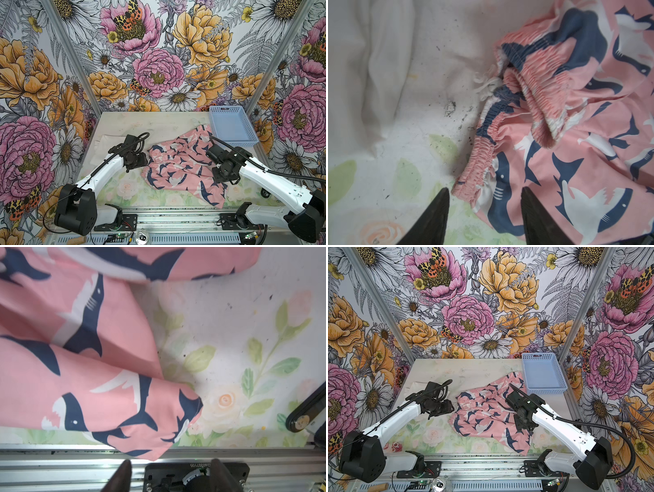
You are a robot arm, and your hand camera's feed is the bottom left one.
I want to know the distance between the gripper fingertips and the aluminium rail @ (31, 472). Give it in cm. I estimate 26.3 cm.
